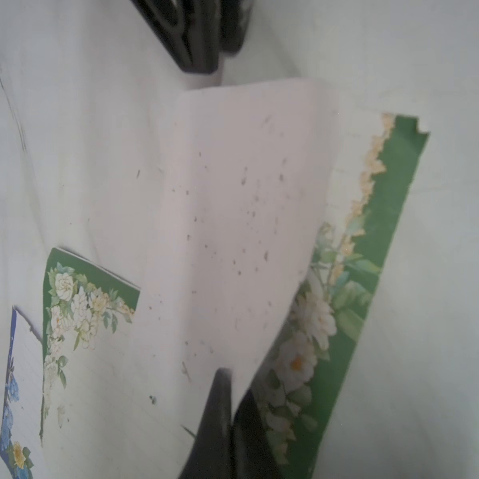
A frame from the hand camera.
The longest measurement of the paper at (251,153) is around 4.9 in.
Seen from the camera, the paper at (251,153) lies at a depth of 3.5 in.
